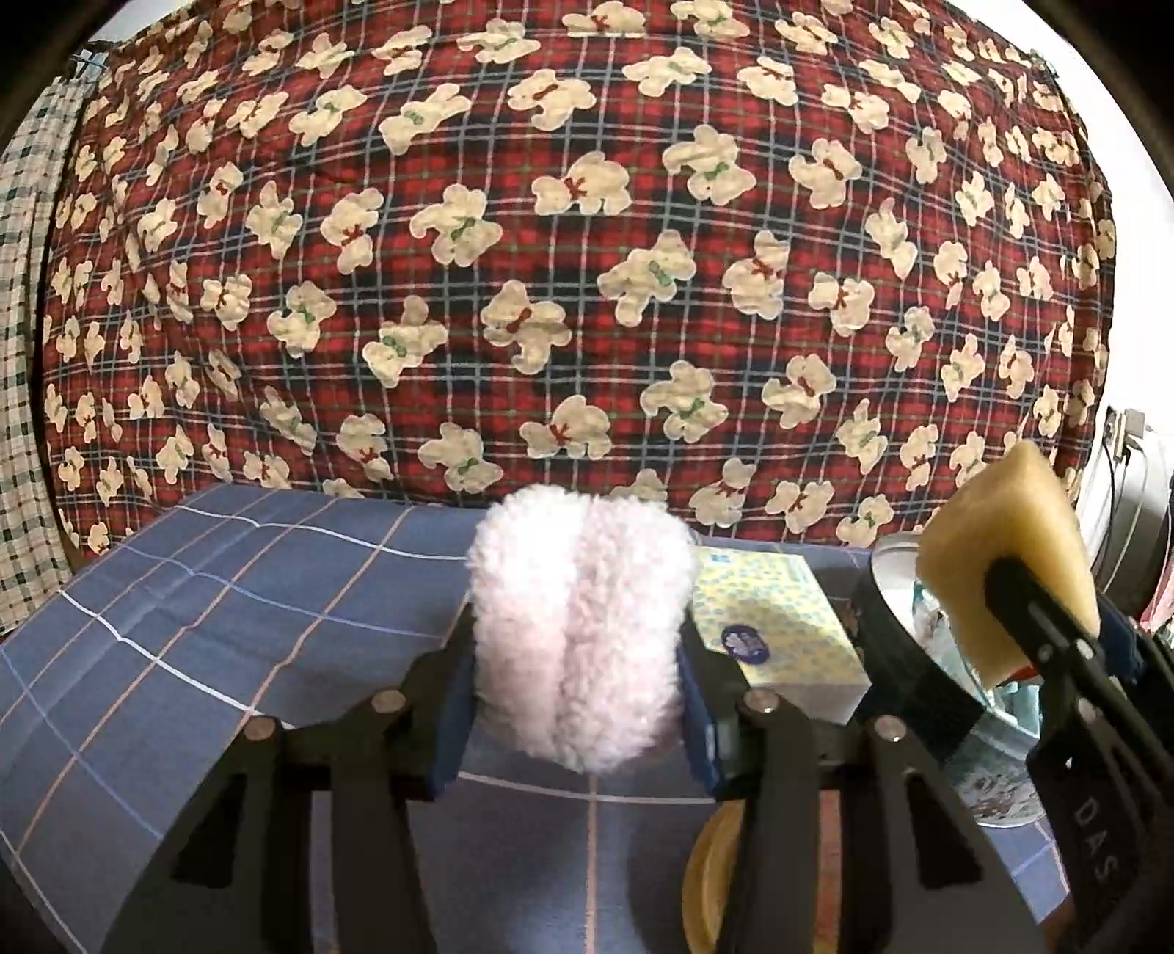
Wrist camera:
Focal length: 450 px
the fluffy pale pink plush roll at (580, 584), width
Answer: Roughly 4.8 cm.
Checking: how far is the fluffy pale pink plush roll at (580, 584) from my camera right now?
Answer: 10.8 cm.
